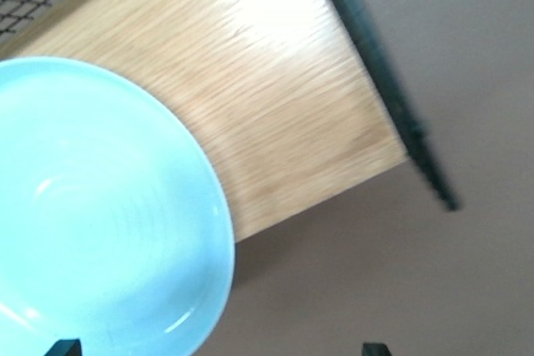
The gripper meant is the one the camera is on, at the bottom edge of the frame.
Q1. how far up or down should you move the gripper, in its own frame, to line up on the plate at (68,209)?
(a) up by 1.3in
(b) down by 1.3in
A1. a

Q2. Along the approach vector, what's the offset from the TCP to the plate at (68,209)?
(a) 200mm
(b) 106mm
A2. b

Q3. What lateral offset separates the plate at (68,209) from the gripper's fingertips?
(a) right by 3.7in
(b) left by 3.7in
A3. b

